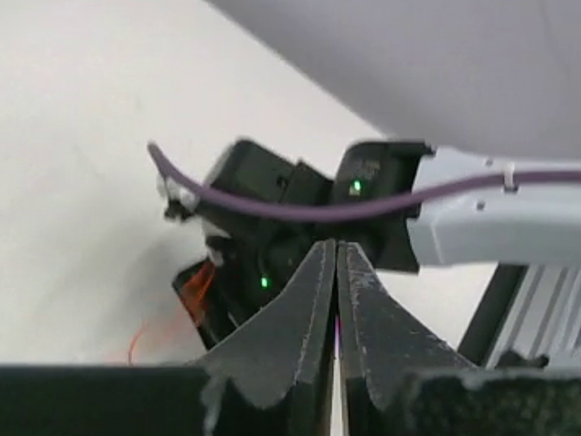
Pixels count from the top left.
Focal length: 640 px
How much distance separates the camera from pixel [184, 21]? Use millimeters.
814 mm
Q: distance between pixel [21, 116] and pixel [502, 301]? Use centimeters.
58.0 cm
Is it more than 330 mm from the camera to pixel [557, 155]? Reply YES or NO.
YES
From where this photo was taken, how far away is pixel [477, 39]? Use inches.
28.1 in
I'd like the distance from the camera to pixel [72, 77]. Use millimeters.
724 mm
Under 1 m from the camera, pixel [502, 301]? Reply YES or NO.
YES
